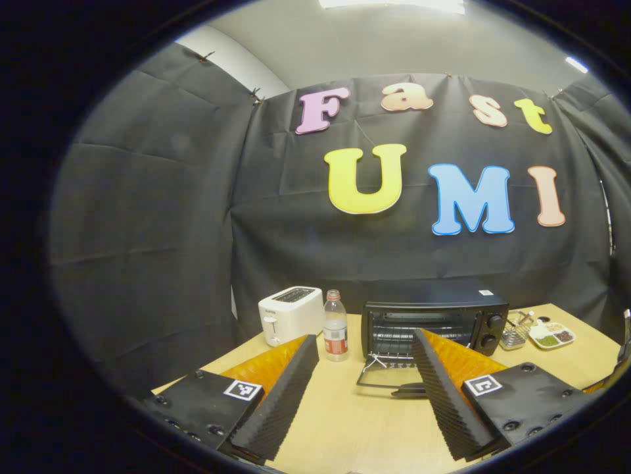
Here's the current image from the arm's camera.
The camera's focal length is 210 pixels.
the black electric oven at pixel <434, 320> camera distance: 55.4 centimetres
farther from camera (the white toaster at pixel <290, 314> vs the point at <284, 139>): The point at <284, 139>
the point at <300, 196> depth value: 93.9 centimetres
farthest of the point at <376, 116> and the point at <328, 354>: The point at <376, 116>
